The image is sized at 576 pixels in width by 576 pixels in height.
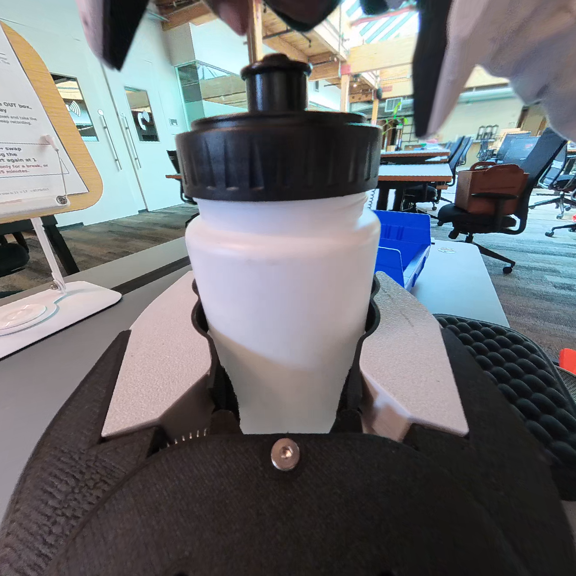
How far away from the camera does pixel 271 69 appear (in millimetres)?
64

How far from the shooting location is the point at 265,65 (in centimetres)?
6.3

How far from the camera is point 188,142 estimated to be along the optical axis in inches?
2.42

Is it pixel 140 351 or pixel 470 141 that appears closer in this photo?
pixel 140 351

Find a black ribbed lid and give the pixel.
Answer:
[280,162]

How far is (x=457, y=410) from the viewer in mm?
61

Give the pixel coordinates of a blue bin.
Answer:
(402,246)

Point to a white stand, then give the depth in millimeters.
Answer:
(84,298), 413 millimeters

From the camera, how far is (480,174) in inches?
64.06

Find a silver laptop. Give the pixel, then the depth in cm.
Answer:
(452,271), 46.3 cm

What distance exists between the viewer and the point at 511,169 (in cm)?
154.6

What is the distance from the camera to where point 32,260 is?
261.5 cm

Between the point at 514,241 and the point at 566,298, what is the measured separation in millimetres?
1204

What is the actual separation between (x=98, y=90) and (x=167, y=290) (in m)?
5.50

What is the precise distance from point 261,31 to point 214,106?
5.350 feet

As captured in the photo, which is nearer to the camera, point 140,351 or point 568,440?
point 140,351

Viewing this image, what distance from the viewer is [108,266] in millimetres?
545

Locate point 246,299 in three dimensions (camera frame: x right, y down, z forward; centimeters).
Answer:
(-1.2, 0.3, 7.2)

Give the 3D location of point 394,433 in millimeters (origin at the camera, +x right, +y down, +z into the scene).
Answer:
(28, 38, 64)

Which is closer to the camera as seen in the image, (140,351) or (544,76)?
(140,351)

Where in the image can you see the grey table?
[62,374]

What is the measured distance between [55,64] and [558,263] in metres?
6.22

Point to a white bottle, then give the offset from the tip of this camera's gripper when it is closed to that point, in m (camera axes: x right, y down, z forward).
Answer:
[280, 237], offset (-0.001, -0.004, -0.079)
